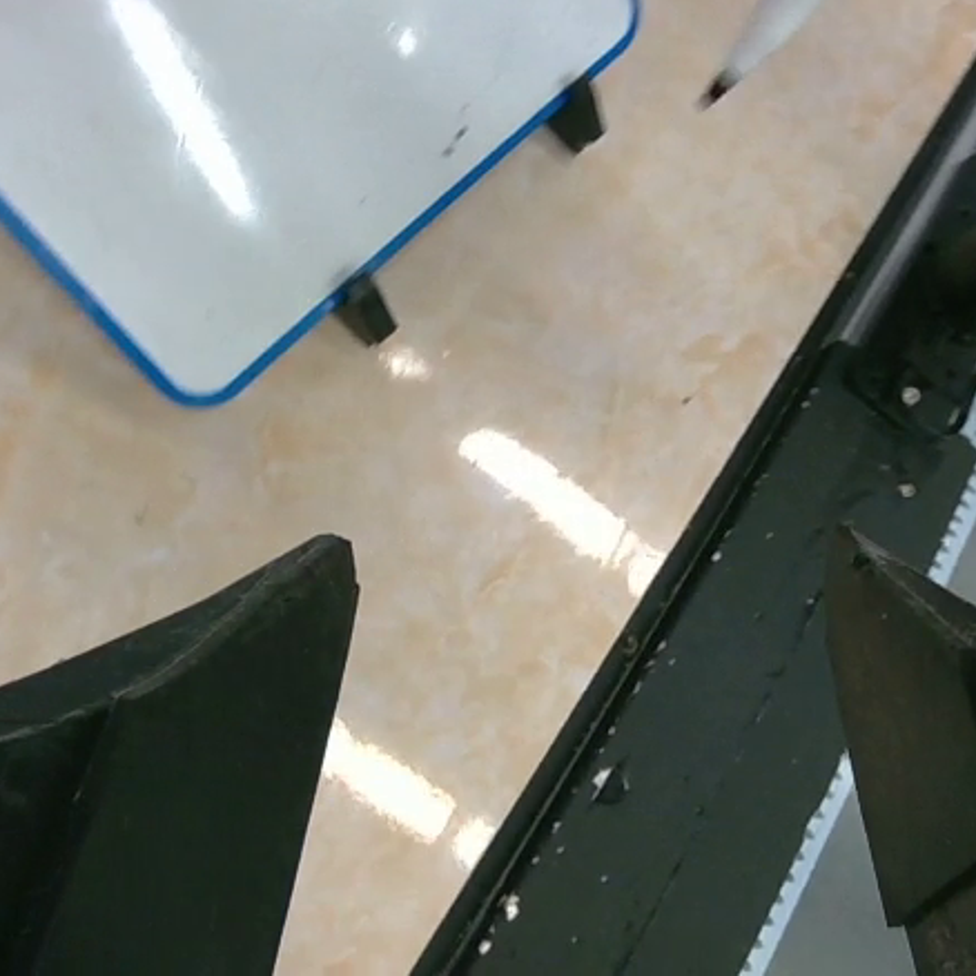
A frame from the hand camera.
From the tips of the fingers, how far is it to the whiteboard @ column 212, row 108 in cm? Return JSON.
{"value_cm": 24.9}
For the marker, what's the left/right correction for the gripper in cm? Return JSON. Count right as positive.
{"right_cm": 3.2}
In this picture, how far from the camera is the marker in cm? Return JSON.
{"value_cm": 13.9}
